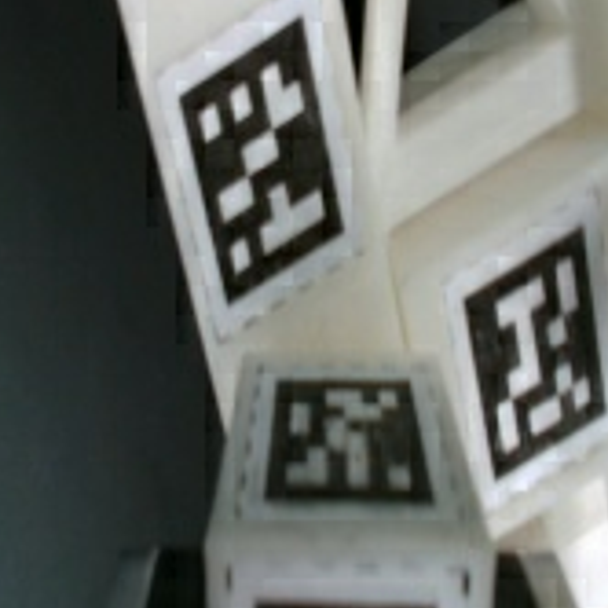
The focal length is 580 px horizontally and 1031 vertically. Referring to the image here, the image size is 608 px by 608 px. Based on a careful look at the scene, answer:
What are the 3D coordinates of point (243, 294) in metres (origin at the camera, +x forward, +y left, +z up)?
(0.096, 0.010, 0.001)

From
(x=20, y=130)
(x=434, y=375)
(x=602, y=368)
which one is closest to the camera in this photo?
(x=434, y=375)

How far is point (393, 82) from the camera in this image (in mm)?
100

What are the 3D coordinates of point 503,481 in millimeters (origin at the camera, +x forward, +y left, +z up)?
(105, -36, -18)

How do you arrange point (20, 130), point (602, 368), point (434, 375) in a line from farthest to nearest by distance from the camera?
point (20, 130), point (602, 368), point (434, 375)

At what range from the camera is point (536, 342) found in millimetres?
100

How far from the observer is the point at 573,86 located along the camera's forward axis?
0.331 ft

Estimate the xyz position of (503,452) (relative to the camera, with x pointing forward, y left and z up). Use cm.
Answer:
(10.4, -3.6, -1.5)

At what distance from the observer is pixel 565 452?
10.4cm

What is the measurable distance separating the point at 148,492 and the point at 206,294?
0.409 feet

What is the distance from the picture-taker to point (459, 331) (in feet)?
0.326

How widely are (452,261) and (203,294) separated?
42 mm

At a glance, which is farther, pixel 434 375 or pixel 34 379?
pixel 34 379

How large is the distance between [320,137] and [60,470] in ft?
0.495

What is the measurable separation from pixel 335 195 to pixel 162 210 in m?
0.108

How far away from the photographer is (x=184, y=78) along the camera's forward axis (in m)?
0.089

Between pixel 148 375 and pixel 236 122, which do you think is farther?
pixel 148 375

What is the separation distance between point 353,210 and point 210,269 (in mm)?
24

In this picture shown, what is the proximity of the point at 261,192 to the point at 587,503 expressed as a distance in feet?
0.481

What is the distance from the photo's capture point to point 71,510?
20.7 centimetres

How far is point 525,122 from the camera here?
0.334 ft

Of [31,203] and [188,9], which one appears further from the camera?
[31,203]

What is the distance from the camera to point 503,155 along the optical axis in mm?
103
